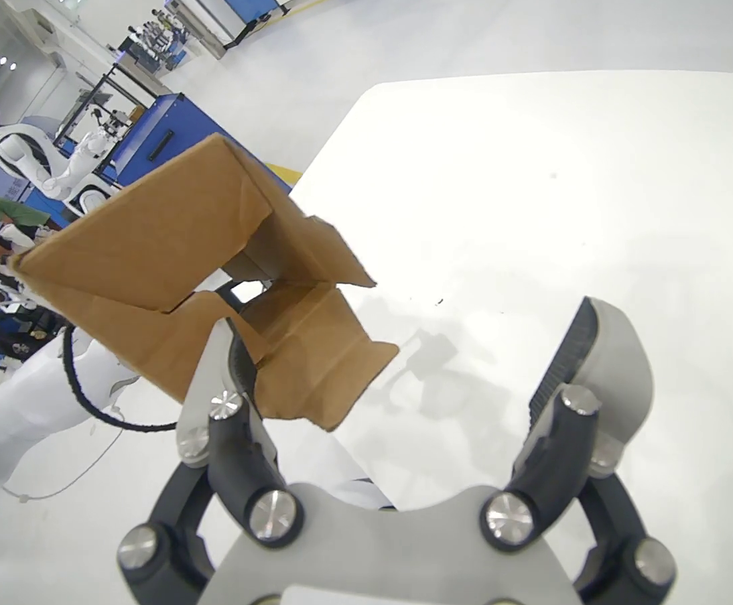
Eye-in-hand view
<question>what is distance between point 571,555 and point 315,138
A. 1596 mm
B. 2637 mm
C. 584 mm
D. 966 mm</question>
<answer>B.</answer>
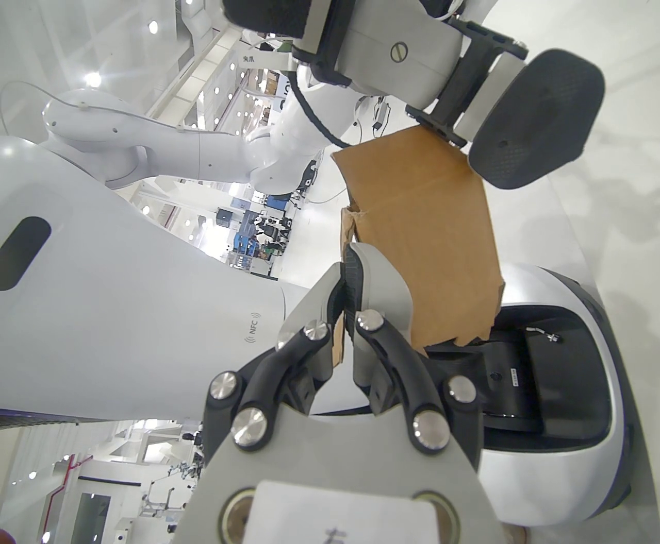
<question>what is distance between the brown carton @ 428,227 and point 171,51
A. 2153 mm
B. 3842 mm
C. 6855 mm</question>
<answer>C.</answer>
